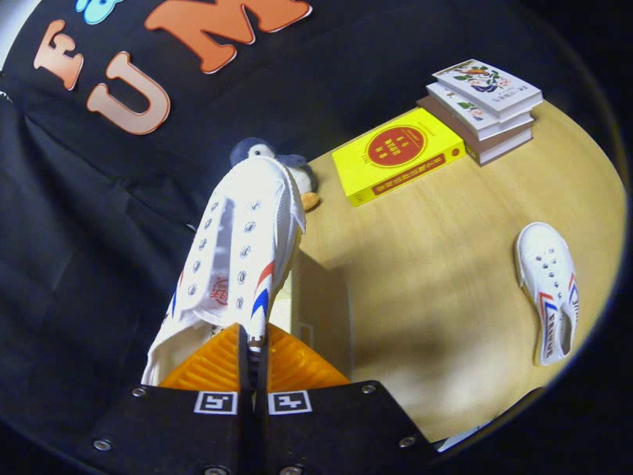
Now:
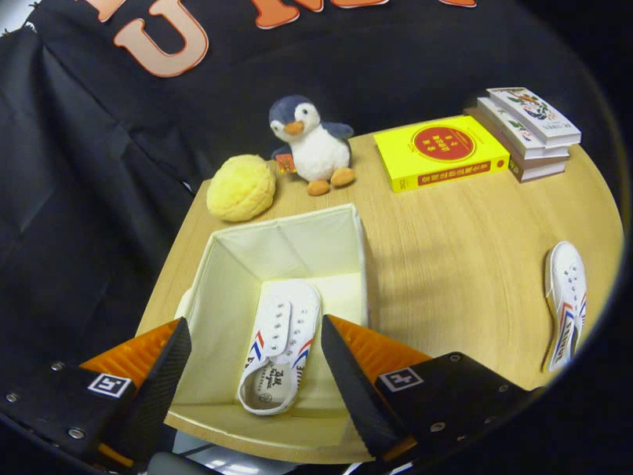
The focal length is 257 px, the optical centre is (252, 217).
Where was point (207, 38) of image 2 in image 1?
[166, 93]
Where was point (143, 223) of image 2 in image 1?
[159, 266]
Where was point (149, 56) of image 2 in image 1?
[122, 118]
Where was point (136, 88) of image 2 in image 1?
[122, 147]
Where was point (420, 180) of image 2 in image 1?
[375, 191]
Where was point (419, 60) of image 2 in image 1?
[361, 65]
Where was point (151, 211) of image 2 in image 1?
[163, 255]
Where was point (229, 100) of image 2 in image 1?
[203, 145]
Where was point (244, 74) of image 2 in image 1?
[208, 120]
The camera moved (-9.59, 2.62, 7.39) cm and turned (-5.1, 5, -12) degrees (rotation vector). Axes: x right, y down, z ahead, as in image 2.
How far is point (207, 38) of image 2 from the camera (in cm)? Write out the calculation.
Same point in image 1: (166, 93)
Lens distortion: too large to triangulate
Estimated depth ~ 55.0 cm
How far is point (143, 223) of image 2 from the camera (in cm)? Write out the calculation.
Same point in image 1: (159, 266)
Lens distortion: too large to triangulate
Estimated depth ~ 93.7 cm
